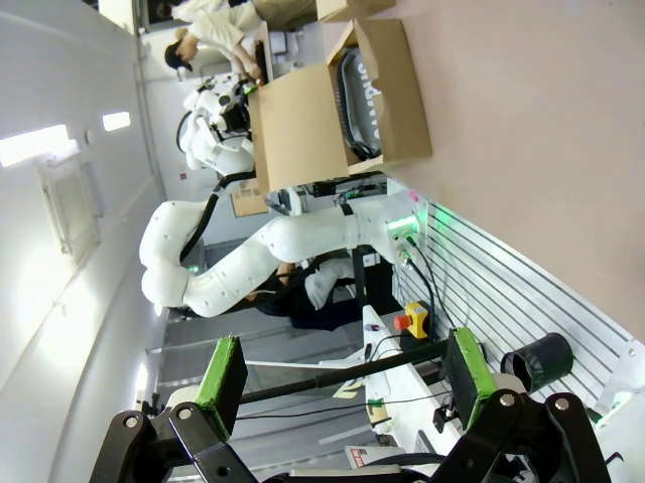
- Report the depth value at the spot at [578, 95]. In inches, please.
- The camera is 10.1 in from the spot at [578, 95].
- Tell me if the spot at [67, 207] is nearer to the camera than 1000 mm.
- Nope
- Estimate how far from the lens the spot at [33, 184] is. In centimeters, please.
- Close to 194.8 cm.
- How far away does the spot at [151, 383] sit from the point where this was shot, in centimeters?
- Estimated at 340.4 cm.
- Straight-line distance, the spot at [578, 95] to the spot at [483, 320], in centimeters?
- They're about 56.9 cm apart.
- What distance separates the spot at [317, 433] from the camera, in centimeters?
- Somewhere near 292.3 cm.
